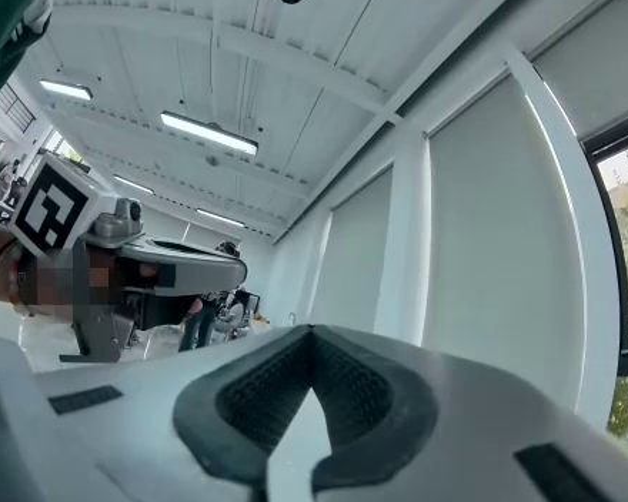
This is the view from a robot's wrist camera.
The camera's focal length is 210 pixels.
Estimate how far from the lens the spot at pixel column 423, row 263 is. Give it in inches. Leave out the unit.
44.6
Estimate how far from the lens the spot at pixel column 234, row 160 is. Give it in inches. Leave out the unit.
99.2
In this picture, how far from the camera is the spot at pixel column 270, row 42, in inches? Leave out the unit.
41.6
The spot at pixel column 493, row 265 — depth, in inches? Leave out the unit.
30.3
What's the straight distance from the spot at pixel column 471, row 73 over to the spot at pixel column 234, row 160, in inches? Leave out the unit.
102.2
